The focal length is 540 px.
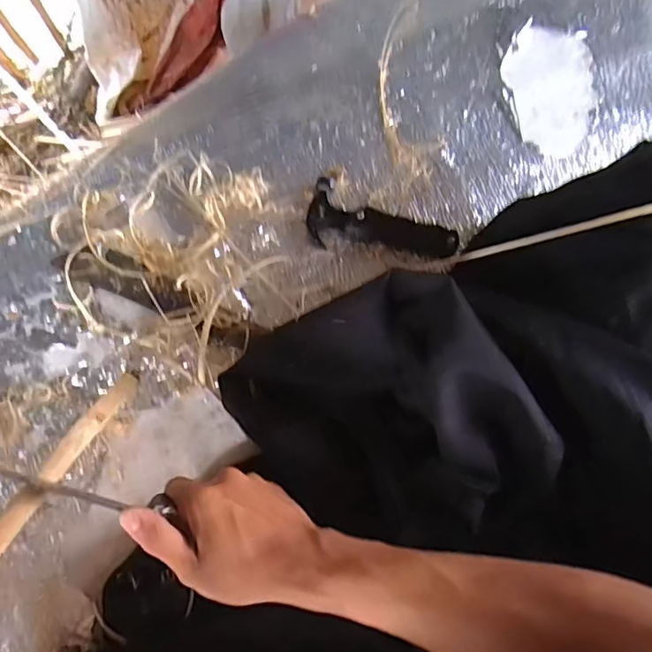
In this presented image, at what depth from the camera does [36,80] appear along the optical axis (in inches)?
54.57

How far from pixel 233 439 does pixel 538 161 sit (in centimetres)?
44.8

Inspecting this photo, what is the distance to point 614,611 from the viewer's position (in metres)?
0.31

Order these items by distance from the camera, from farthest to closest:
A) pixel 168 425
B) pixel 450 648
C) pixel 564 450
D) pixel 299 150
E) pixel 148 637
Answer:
pixel 299 150
pixel 168 425
pixel 148 637
pixel 564 450
pixel 450 648

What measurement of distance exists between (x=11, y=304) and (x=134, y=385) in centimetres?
15.6

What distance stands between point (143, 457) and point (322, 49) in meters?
0.51

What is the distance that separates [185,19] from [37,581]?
1.05 m

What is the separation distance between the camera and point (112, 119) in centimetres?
128.6

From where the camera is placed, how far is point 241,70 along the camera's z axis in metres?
0.66

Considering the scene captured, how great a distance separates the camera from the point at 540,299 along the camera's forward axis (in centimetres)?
44.6

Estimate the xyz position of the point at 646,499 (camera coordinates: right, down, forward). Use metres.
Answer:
(0.232, 0.126, 0.393)

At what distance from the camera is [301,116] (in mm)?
615

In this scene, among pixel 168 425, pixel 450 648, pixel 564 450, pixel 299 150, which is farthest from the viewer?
pixel 299 150

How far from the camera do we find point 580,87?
625 mm

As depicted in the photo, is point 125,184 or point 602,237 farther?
point 125,184

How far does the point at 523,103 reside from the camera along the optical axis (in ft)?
2.02

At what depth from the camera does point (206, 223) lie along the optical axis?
576mm

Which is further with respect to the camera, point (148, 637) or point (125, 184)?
point (125, 184)

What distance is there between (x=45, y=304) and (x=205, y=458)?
0.23 metres

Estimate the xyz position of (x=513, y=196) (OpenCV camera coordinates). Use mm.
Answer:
(207, -143, 599)

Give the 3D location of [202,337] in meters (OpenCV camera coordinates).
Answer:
(-0.123, 0.012, 0.542)

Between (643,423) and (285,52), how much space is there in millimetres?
558
